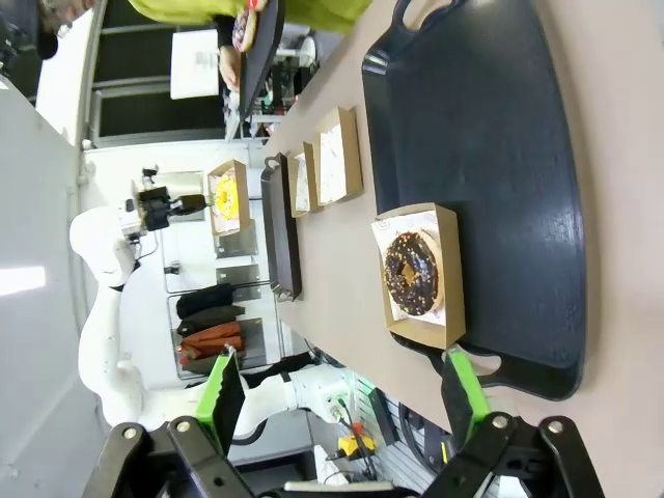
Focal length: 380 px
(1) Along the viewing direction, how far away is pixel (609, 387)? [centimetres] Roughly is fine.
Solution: It's 22 centimetres away.
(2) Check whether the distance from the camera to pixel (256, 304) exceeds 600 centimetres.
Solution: No
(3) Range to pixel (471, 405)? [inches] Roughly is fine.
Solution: Approximately 4 inches.
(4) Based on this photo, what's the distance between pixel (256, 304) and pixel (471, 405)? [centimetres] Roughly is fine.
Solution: The distance is about 442 centimetres.
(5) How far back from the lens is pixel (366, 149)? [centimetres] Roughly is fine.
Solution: It's about 55 centimetres away.
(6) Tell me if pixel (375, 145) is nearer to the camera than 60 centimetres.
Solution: Yes
